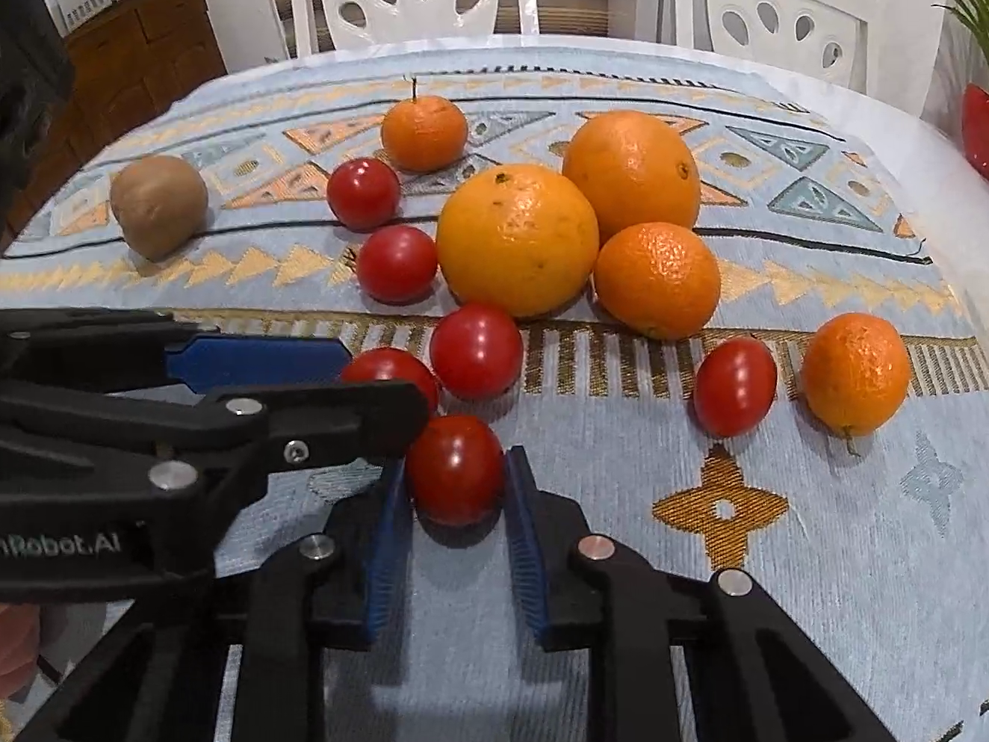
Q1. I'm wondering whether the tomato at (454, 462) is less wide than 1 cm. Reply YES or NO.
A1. NO.

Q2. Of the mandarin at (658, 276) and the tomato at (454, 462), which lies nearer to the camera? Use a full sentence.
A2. Of the mandarin at (658, 276) and the tomato at (454, 462), the one in front from the camera's view is the tomato.

